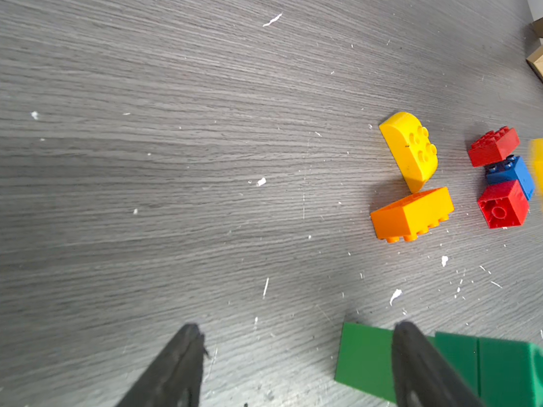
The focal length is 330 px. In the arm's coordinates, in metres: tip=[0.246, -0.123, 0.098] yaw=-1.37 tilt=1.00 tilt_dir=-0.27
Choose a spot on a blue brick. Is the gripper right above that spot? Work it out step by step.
Blue brick: at (510, 169)
Spot straight below the gripper: (191, 326)
Gap right in the image ≈ 0.328 m
Gap up in the image ≈ 0.132 m
Image right, in the arm's axes = (cos(yaw), sin(yaw)) = (cos(-1.37), sin(-1.37)) = (0.199, -0.980)
Image up, in the arm's axes = (-sin(yaw), cos(yaw)) = (0.980, 0.199)
Move = gap right × image right + gap up × image up = 0.328 × (0.199, -0.980) + 0.132 × (0.980, 0.199) = (0.195, -0.295) m
Target = tip + move = (0.246, -0.123) + (0.195, -0.295) = (0.441, -0.418) m
Distance to move = √(0.195² + (-0.295)²) = 0.354 m
Lined up (within 0.02 m)? 0.354 ≥ 0.02, so no
